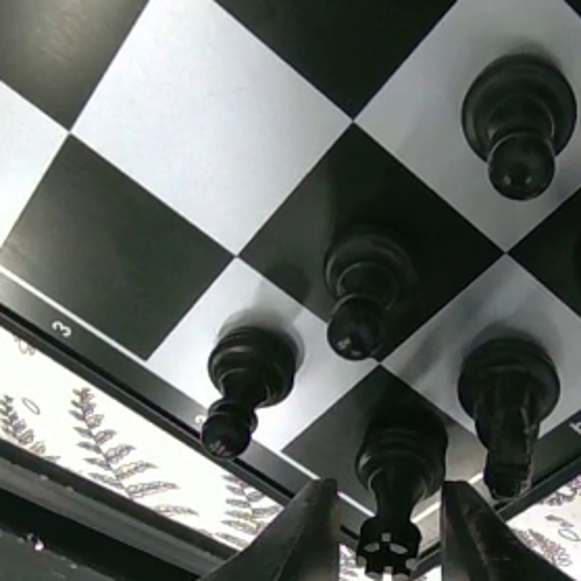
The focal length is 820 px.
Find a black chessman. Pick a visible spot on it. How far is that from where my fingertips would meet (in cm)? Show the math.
Where the fingertips would meet: at (383, 504), depth: about 14.9 cm
Black chessman: at (400, 457), depth: about 15.1 cm
Ahead = object depth - fingertip depth = 15.1 - 14.9 = 0.2 cm
Right of the fingertips: about 0.3 cm
Down from the fingertips: about -0.9 cm
Straight-line distance = sqrt(ahead^2 + right^2 + down^2) = sqrt(0.2^2 + 0.3^2 + (-0.9)^2) = 1.0 cm
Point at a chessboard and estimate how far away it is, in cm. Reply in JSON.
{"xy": [115, 109], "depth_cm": 12.2}
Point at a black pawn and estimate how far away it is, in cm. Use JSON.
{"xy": [253, 359], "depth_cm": 14.3}
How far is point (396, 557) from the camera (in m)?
0.15
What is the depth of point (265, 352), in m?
0.14
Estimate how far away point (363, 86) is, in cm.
11.6
